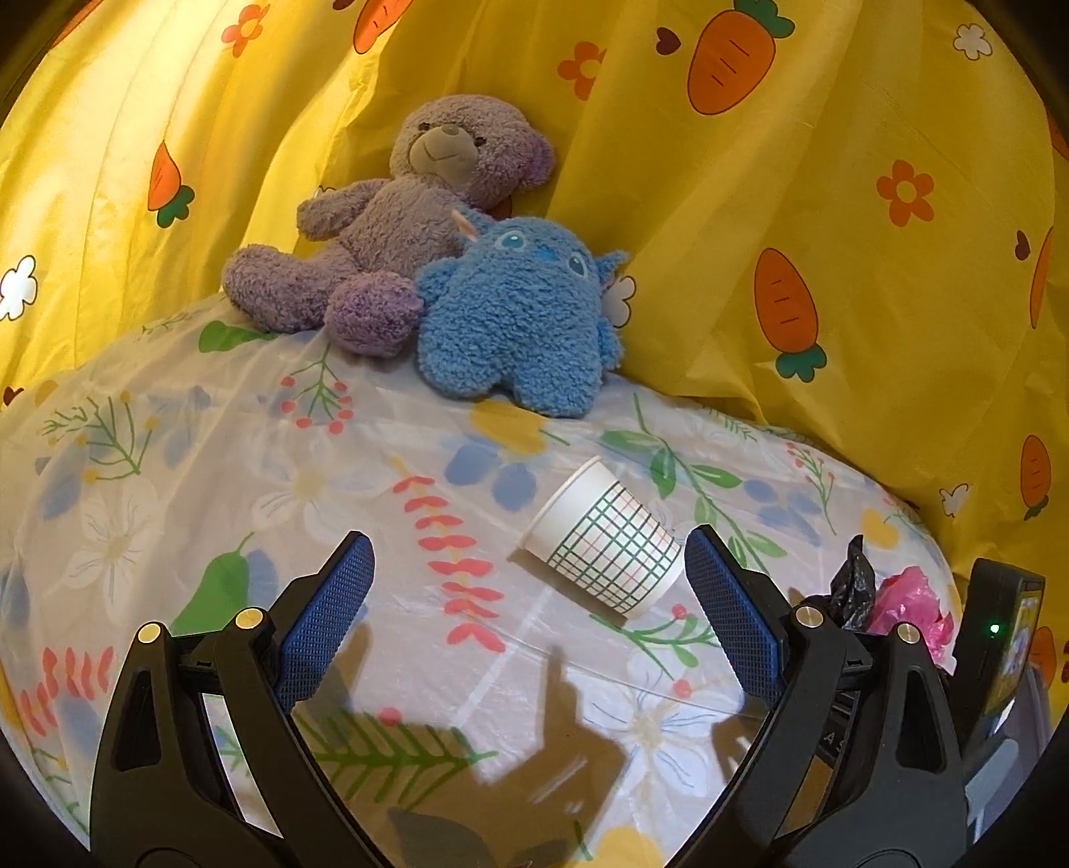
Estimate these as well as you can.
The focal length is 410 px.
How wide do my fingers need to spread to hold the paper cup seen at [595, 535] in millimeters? 54 millimetres
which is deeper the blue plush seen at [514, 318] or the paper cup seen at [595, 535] the blue plush
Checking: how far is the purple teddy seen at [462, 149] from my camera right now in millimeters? 359 millimetres
